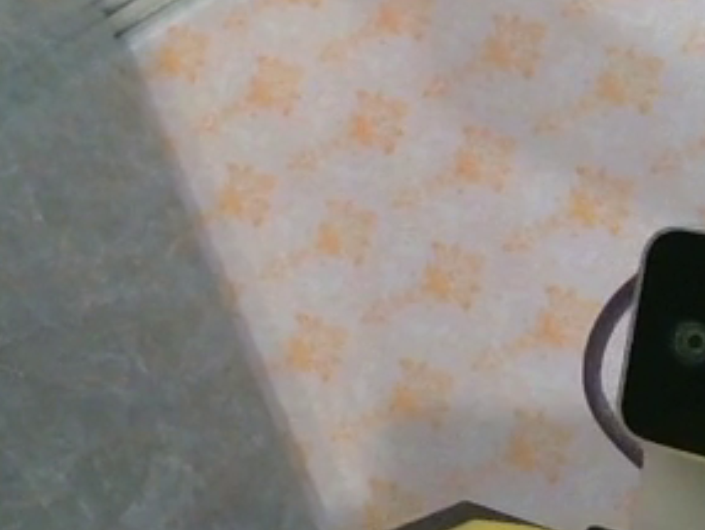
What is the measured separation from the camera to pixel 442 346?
0.74m

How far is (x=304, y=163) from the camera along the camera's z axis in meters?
0.80

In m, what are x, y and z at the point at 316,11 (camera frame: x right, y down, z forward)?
(-0.030, -0.212, 0.812)

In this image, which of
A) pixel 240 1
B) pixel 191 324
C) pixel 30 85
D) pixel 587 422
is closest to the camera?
pixel 30 85

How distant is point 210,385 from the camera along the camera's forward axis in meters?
0.63

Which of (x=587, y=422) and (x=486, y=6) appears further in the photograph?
(x=486, y=6)

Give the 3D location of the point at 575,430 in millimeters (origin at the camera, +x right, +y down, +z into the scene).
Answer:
(162, 120, 702)

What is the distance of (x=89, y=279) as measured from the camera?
55.0cm

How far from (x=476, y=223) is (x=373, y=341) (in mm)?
122

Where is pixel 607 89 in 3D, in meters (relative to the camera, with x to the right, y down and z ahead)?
(0.194, -0.132, 0.734)

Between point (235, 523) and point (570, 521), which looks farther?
point (570, 521)

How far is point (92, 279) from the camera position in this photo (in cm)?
55.4

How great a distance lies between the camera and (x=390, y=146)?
2.550ft

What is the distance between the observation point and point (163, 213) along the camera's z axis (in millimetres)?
708

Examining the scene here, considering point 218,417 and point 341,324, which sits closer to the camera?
point 218,417

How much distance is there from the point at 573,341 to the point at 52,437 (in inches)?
15.90

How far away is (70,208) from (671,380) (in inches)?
17.96

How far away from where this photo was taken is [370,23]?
0.80 metres

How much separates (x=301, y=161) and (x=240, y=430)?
9.91 inches

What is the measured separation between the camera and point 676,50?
723 mm

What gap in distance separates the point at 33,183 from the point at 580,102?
410 mm

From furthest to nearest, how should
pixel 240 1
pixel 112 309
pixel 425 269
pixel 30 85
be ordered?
pixel 240 1 → pixel 425 269 → pixel 30 85 → pixel 112 309

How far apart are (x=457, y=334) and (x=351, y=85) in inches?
8.76
